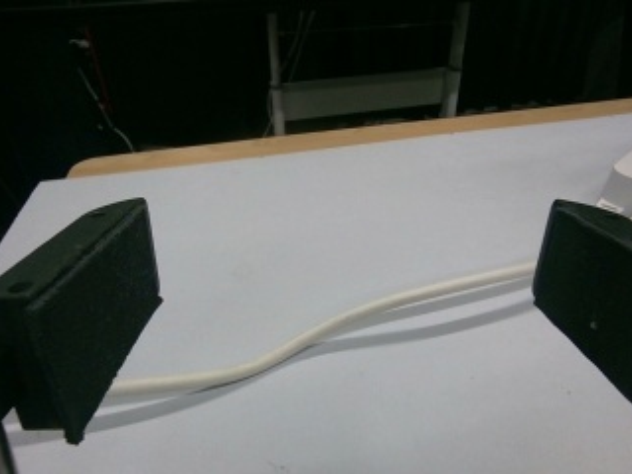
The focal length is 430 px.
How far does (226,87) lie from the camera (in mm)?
1948

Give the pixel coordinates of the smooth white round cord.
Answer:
(320,330)

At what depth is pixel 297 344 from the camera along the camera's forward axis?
0.215m

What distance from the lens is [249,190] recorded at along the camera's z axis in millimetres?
370

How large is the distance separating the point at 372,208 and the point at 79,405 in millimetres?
286

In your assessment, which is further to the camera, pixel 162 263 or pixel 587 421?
pixel 162 263

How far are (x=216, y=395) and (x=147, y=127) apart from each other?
2.023 meters

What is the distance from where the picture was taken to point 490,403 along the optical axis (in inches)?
7.48

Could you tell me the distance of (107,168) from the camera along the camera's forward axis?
1.508 feet

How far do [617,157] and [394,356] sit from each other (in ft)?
1.109

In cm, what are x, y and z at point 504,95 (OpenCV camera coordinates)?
(102.0, -76.4, 231.5)

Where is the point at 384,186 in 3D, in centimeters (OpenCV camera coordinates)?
(5.8, -4.3, 36.7)

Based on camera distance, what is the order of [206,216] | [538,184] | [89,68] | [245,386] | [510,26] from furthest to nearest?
[510,26], [89,68], [538,184], [206,216], [245,386]

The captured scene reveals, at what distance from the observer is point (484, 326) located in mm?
229

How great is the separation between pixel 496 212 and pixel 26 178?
4.688 feet

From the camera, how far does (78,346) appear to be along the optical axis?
0.068 metres

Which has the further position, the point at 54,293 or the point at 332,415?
the point at 332,415

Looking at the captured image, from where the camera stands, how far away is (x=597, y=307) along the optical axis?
0.270ft
